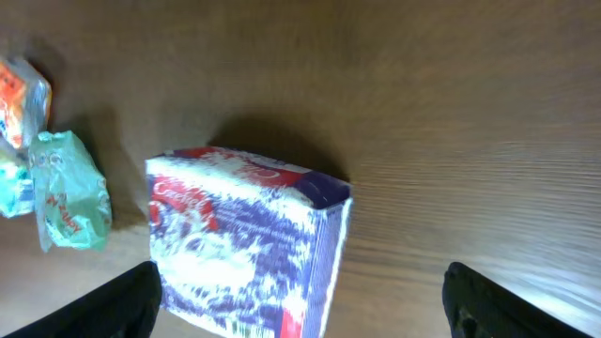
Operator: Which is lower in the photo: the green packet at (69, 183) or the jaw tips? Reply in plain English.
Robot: In the photo, the jaw tips appear lower than the green packet at (69, 183).
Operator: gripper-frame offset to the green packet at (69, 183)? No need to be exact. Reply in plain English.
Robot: The hand-frame displacement from the fingertips to the green packet at (69, 183) is 0.21 m left, 0.05 m down and 0.17 m forward.
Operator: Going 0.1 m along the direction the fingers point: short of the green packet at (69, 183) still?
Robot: yes
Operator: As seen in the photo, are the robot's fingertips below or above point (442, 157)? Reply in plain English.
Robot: The robot's fingertips appear below point (442, 157) in the photo.
